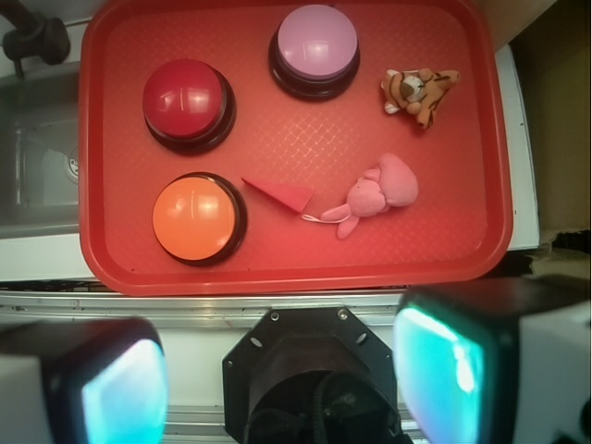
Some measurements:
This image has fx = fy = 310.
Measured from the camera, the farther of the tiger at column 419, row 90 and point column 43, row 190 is point column 43, row 190.
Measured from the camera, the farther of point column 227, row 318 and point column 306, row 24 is point column 227, row 318.
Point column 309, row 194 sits 11.5 inches from the camera.
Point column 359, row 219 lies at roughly 11.5 inches from the camera.
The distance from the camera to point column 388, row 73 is 11.3 inches.
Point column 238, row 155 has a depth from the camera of 11.8 inches.
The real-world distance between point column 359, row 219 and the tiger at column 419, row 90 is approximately 5.1 inches.
